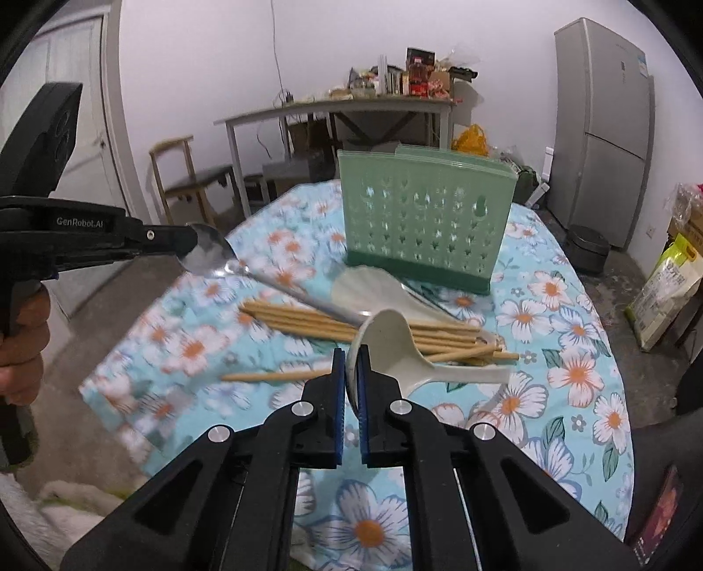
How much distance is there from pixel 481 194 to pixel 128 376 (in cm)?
40.3

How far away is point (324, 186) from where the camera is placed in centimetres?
56.6

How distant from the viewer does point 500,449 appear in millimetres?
54

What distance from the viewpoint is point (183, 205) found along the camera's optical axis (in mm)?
1567

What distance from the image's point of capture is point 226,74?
1482mm

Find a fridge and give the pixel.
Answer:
(601,126)

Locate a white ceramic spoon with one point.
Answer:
(392,346)

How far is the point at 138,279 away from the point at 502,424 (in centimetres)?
181.9

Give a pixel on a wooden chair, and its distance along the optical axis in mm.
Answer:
[189,176], 1460 mm

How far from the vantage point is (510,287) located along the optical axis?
0.930 ft

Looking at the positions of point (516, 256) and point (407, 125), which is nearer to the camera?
point (516, 256)

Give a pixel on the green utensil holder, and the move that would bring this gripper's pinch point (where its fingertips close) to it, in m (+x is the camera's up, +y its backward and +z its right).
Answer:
(425, 220), offset (0.109, -0.138, 0.080)

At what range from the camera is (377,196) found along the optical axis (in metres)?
0.272

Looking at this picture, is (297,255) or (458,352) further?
(297,255)

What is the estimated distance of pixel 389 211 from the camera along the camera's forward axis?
0.280 meters

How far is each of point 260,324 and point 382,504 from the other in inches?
7.78

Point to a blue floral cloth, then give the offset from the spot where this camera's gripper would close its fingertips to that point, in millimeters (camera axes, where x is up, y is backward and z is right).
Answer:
[572,373], offset (-42, -51, 210)

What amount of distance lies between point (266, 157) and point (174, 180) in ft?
3.224

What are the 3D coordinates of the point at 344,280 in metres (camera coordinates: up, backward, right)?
(0.010, -0.273, -0.004)

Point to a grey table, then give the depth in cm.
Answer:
[333,110], 96.4 cm

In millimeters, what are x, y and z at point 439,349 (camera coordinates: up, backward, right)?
(-50, -215, 76)

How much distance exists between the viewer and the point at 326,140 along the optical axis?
6.574 ft
